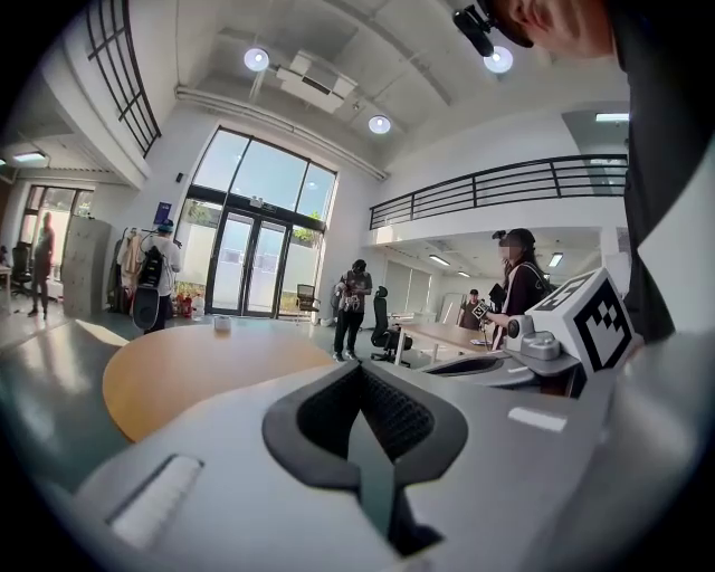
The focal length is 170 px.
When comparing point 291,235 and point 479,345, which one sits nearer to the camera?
point 479,345

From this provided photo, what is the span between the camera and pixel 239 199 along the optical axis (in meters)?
3.072

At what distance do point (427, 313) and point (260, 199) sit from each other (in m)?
6.228

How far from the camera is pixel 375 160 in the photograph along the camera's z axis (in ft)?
15.144

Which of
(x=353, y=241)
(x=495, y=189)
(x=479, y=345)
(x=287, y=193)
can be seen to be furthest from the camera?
(x=353, y=241)

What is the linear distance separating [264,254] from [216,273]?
115.9cm

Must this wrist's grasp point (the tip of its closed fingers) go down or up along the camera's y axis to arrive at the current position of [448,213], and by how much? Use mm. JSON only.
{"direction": "up", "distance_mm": 1434}

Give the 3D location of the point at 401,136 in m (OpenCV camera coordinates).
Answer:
(1.271, -4.355, 4.036)

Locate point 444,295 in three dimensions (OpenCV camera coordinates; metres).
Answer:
(3.250, 0.512, 6.037)

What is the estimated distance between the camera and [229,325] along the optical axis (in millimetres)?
894

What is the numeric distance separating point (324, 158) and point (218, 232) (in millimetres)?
3250

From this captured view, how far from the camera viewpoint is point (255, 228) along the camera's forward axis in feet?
11.251

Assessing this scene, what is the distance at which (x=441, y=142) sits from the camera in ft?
10.448

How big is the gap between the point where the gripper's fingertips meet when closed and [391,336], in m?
2.159

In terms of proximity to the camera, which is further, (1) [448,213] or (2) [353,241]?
(2) [353,241]

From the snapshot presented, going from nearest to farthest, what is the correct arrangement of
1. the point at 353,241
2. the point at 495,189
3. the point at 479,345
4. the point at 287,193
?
1. the point at 479,345
2. the point at 495,189
3. the point at 287,193
4. the point at 353,241

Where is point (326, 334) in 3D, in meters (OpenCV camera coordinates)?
(-0.679, 1.105, 3.416)

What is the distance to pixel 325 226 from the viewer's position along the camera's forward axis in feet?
14.151

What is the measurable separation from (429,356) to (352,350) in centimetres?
159.9

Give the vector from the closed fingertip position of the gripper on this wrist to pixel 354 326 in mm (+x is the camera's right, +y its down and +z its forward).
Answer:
(-73, 609, 2331)

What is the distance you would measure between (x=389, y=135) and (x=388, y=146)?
1.477 ft

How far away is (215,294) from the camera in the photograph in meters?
3.014

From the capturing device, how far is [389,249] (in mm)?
5131

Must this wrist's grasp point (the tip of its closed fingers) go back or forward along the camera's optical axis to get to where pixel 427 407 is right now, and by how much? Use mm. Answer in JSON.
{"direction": "back", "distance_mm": 52}

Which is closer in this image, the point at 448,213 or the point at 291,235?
the point at 448,213

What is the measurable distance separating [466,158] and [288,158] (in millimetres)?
4234

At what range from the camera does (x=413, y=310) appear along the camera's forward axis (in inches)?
229.03
